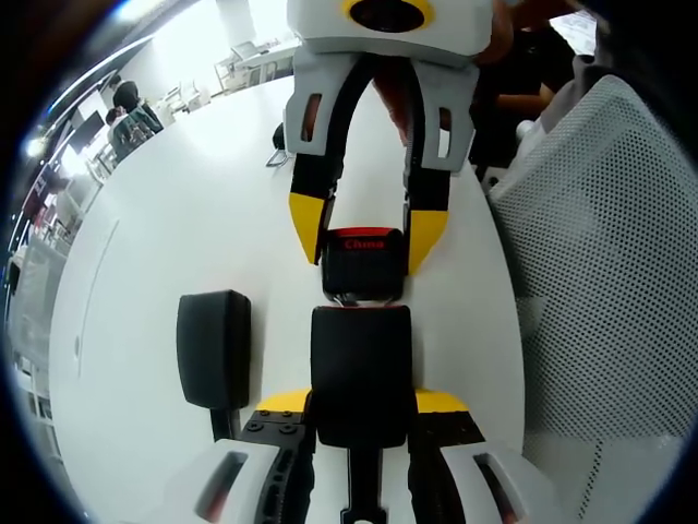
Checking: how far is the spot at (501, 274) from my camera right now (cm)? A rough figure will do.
I'd estimate 15 centimetres.

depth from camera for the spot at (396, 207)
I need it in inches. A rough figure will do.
Roughly 7 inches from the viewpoint.

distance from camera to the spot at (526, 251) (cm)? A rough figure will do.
Depth: 15 centimetres.

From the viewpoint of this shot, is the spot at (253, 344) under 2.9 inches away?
no

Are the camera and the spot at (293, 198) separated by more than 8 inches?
no

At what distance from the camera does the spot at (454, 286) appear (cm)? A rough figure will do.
I'd estimate 15 centimetres.

